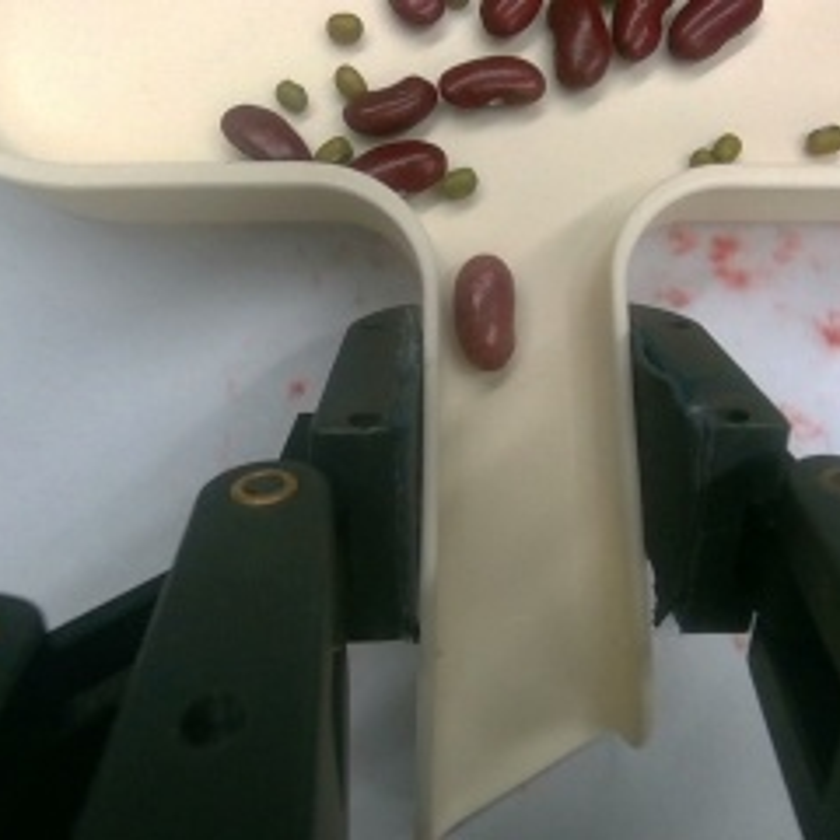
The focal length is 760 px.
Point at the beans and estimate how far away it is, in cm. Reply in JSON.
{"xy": [463, 89], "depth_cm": 10.5}
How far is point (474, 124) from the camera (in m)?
0.108
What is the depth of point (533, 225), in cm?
10.6
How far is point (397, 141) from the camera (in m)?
0.104
